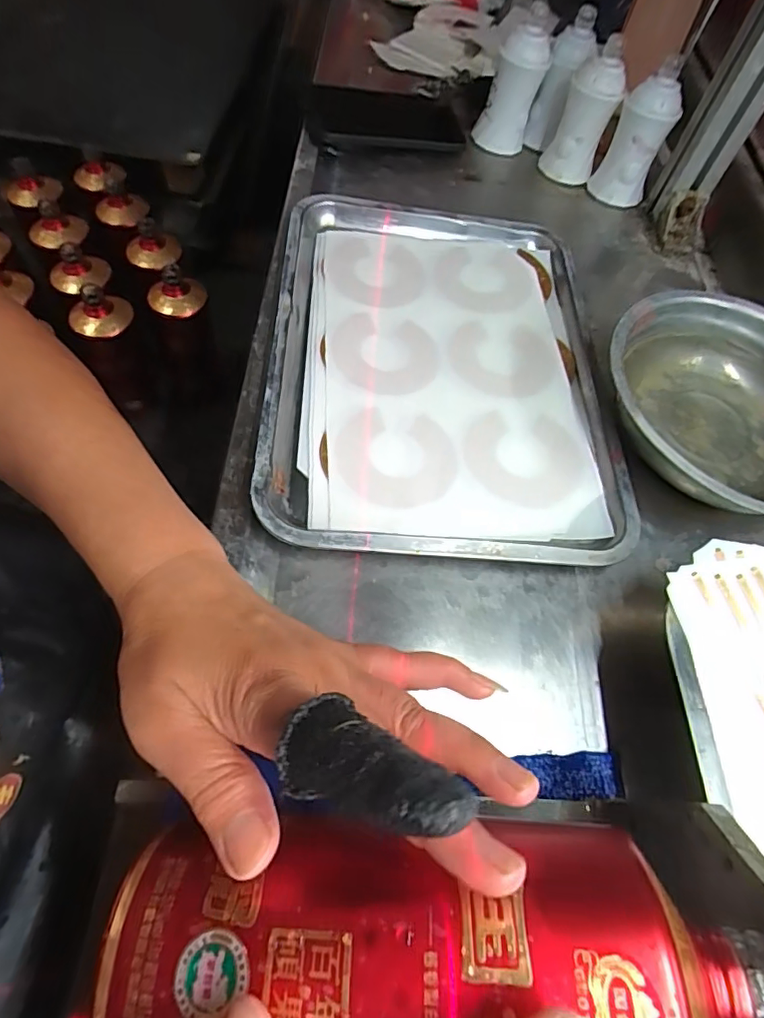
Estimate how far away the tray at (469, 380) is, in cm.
41.1
